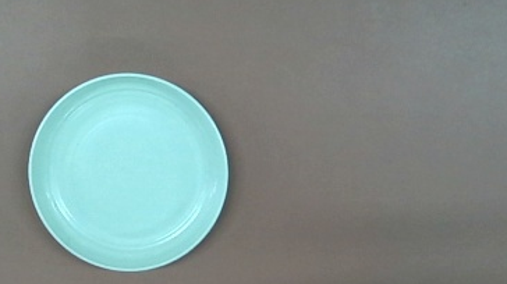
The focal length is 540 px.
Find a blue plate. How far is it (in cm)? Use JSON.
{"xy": [128, 171], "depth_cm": 55.9}
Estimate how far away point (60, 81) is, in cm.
54.4
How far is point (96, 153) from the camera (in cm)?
55.4
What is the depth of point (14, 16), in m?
0.532
